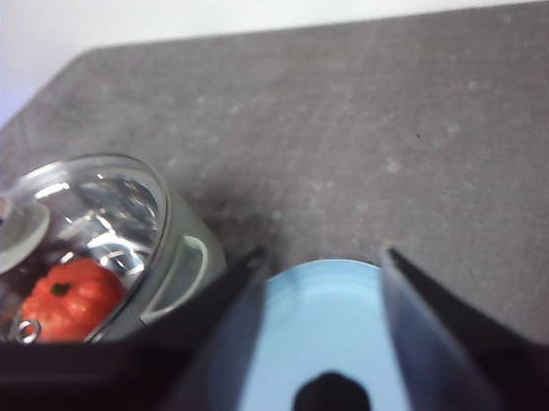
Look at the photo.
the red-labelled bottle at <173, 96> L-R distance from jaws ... Not in this picture.
